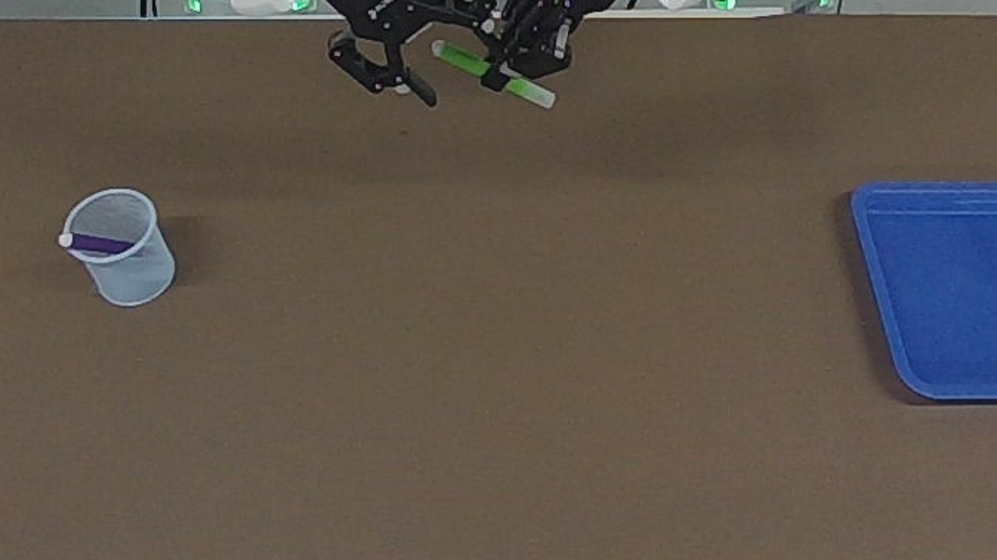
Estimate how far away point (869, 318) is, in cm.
98.0
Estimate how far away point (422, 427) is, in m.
0.909
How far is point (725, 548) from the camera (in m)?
0.846
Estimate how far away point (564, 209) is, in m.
1.067
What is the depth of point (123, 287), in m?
0.974
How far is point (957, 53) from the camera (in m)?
1.212
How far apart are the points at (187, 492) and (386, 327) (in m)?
0.249
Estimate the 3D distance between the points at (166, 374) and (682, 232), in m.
0.581
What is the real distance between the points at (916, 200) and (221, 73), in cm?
87.3
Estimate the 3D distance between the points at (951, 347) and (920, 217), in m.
0.164
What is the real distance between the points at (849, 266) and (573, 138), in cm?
35.7
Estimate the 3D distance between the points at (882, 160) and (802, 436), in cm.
37.8
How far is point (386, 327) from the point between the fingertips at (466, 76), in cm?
31.3
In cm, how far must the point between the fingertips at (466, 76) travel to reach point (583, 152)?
33.5
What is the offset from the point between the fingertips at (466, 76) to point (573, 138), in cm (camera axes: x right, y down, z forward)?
11.3, 3.6, 32.1
